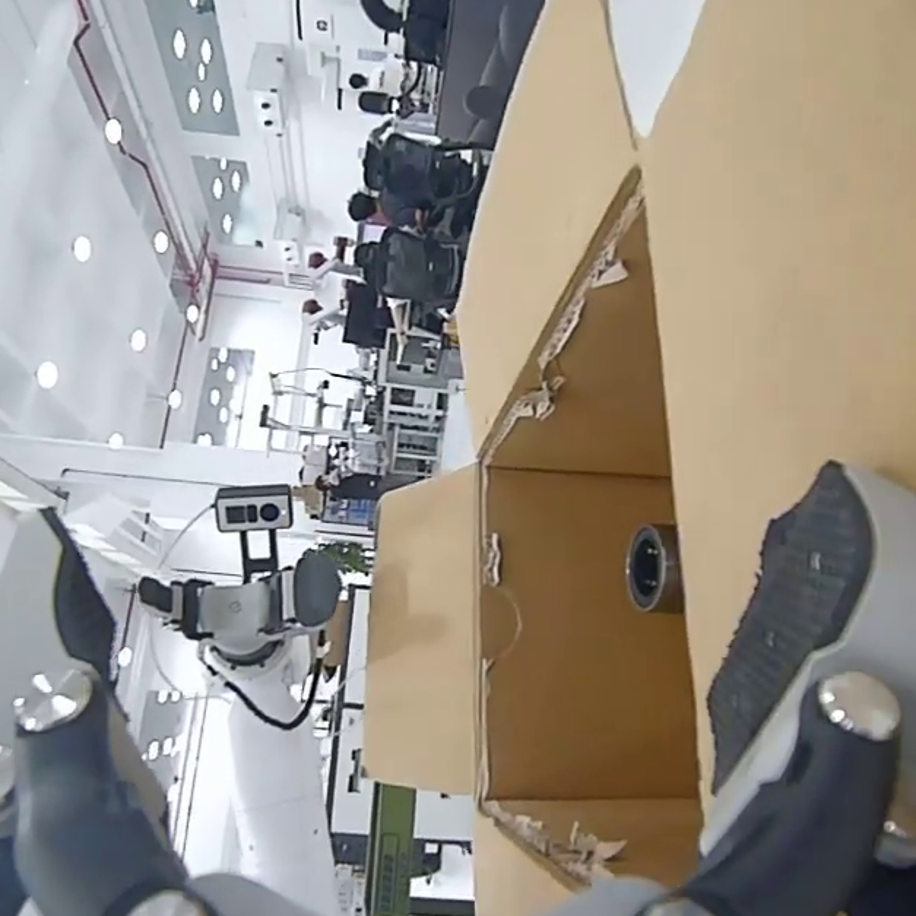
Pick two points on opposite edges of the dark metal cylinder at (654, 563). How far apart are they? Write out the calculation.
Actual size: about 5.4 cm
Edges: (654, 523), (654, 611)
Apparent size = 611 - 523 = 88 px
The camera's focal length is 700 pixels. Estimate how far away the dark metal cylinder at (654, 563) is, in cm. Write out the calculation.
Depth = focal length * actual size / apparent size = 700 * 5.4 / 88 = 43.0 cm
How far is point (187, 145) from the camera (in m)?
6.589
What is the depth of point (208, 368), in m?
6.996
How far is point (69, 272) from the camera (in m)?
5.557
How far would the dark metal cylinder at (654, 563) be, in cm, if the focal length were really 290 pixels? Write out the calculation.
Depth = focal length * actual size / apparent size = 290 * 5.4 / 88 = 17.8 cm
